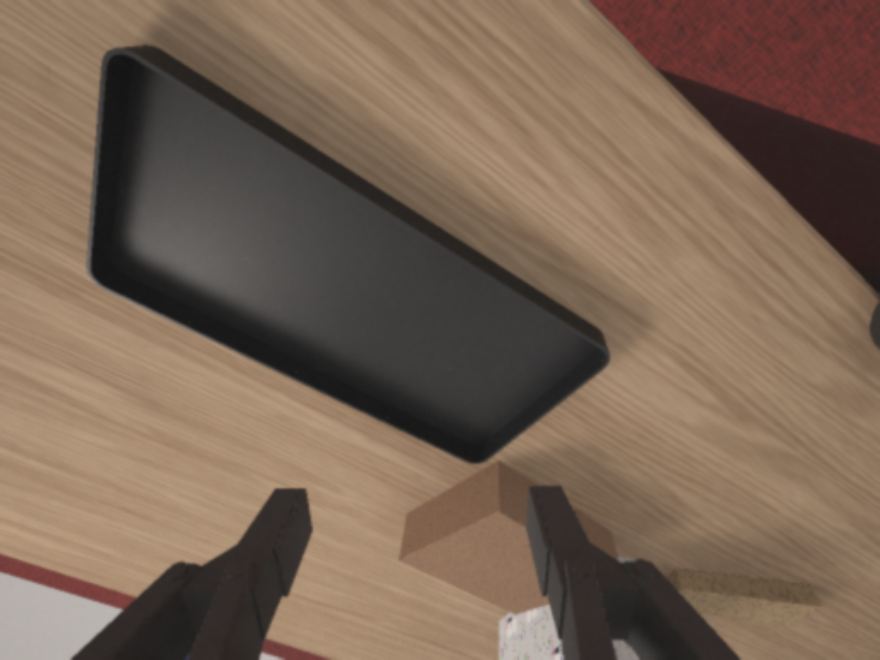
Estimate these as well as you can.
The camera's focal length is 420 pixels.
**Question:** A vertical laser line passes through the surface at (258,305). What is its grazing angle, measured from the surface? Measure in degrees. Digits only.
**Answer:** 90

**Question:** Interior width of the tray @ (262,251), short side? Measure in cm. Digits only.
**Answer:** 13.4

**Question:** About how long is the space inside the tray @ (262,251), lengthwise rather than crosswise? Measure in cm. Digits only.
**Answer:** 27.5

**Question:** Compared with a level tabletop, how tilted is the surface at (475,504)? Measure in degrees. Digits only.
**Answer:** 90

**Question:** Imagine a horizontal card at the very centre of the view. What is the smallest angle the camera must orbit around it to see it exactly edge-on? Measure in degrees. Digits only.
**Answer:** 52

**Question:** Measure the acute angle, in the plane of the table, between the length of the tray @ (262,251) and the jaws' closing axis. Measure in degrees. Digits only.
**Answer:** 33

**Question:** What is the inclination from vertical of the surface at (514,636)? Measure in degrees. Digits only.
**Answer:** 0

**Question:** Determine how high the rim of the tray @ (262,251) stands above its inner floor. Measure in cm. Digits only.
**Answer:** 1.6

